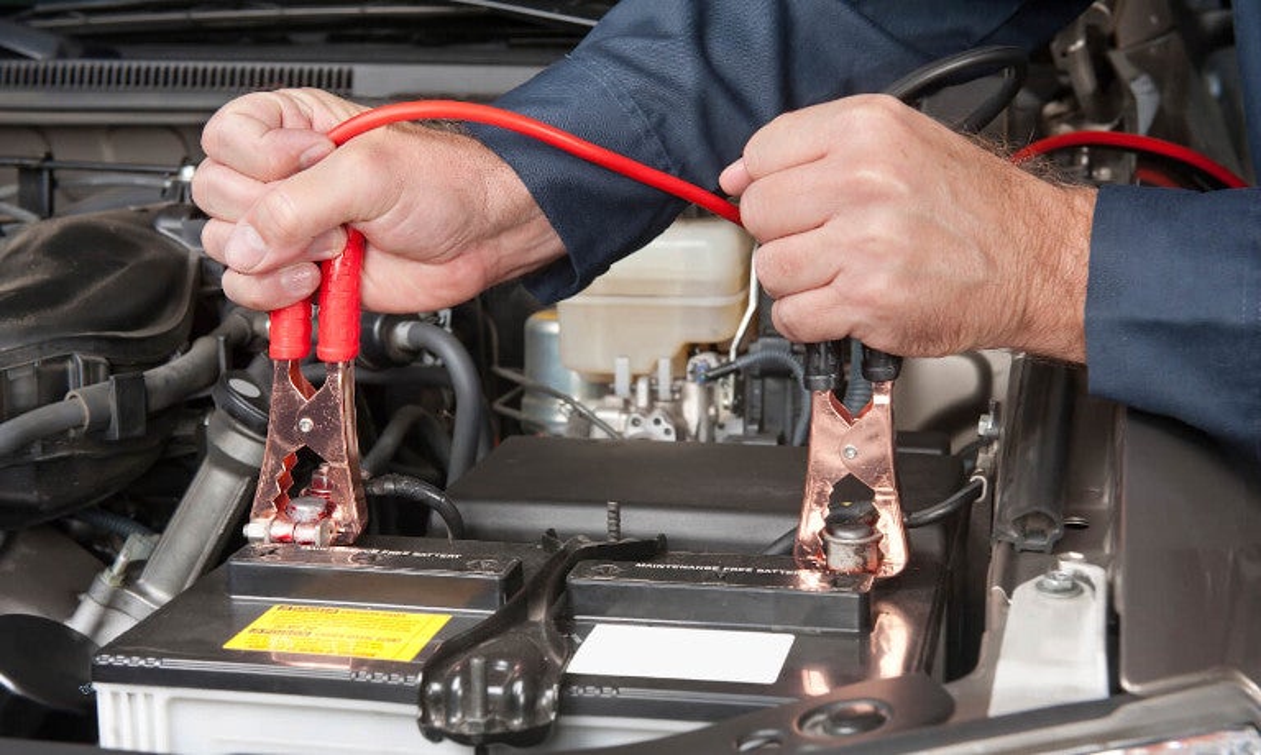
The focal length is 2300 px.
Please report the distance between the lens and the copper alligator clip near x=314, y=417. (Unit: meters) Answer: The depth at the copper alligator clip near x=314, y=417 is 0.765 m.
Tell which is farther away: point x=1233, y=608 or point x=394, y=12. Answer: From the camera's viewpoint, the farther of point x=1233, y=608 and point x=394, y=12 is point x=394, y=12.
Estimate how far from the lens point x=1040, y=460 is. (Unit: meters) Answer: In this image, the depth of point x=1040, y=460 is roughly 0.761 m.
